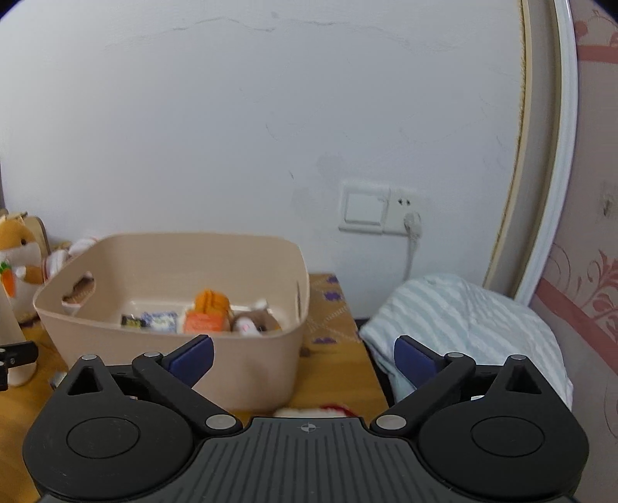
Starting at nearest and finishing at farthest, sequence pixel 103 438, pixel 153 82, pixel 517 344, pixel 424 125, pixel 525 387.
1. pixel 103 438
2. pixel 525 387
3. pixel 517 344
4. pixel 153 82
5. pixel 424 125

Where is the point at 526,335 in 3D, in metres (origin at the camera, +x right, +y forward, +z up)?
(0.336, 0.342, -0.096)

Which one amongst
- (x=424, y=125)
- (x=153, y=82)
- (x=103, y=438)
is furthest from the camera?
(x=424, y=125)

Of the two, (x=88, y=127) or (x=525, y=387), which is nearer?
(x=525, y=387)

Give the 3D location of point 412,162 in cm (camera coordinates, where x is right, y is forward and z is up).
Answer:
(18.7, 46.6, 19.6)

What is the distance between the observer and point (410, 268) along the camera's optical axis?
1.861ft

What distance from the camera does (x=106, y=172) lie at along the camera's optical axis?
405mm

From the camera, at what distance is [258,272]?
1.275 feet

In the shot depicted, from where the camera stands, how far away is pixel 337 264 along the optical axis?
54.5 cm

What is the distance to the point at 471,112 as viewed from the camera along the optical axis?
42.2cm

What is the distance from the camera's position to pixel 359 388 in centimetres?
30.8

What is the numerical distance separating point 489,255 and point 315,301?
17.16 inches

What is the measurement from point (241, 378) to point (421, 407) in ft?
0.625

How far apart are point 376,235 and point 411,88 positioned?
281 millimetres

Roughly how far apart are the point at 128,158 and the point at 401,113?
477 mm

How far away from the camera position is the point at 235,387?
0.232m

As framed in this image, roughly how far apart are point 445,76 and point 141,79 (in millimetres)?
527

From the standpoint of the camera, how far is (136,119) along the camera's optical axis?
0.374 m

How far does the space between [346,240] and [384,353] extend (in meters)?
0.235

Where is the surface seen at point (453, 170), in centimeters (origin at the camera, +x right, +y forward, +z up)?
(27.9, 47.8, 19.5)

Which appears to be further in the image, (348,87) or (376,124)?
(376,124)

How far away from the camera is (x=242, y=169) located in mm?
444

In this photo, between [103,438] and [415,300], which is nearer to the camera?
[103,438]
